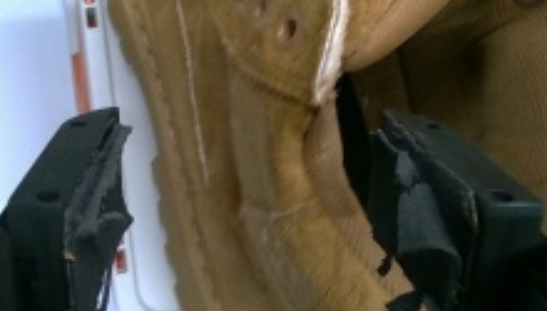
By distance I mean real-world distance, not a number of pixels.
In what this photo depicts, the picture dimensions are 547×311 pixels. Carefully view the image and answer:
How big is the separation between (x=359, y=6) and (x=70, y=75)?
1.092ft

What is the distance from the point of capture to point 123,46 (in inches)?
8.98

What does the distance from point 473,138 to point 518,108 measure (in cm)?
1.8

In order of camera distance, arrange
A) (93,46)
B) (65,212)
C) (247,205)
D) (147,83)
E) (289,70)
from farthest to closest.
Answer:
(93,46) → (147,83) → (247,205) → (289,70) → (65,212)

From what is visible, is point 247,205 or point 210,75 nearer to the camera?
point 247,205

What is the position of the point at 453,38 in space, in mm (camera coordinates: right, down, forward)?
(57, -38, 181)

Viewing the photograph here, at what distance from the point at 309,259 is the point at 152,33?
0.126m

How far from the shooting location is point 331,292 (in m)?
0.116

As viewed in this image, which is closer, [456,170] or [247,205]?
[456,170]

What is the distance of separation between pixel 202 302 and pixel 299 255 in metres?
0.095

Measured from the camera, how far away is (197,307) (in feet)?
0.681

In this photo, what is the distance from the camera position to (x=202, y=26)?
0.171m

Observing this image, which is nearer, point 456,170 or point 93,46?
point 456,170

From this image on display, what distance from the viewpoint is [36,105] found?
0.380 meters

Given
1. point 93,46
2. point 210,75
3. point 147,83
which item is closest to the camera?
point 210,75

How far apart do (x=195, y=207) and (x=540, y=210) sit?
0.129 metres

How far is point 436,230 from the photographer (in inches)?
3.39

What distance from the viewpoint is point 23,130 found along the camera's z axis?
37.5cm

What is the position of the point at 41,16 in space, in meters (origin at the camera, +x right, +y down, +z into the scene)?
(-0.177, -0.106, 0.388)

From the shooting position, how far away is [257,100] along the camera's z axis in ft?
0.389

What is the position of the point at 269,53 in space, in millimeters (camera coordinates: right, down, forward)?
(-1, -22, 118)

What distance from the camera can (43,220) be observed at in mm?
70
